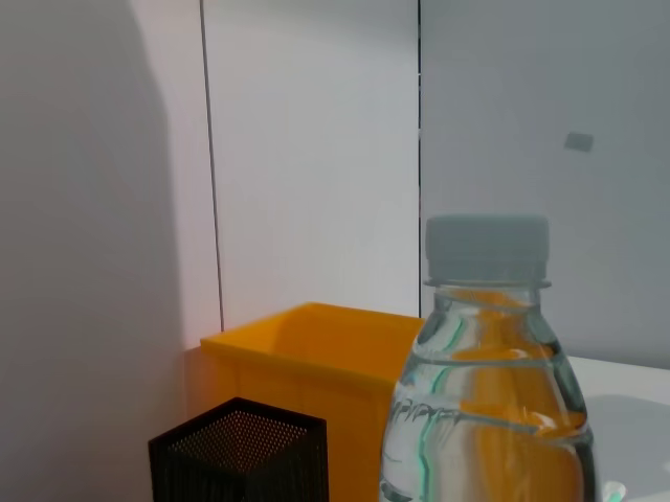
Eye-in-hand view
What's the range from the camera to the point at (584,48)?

around 28.5 in

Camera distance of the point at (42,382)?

around 15.8 in

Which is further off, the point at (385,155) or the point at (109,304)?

the point at (385,155)

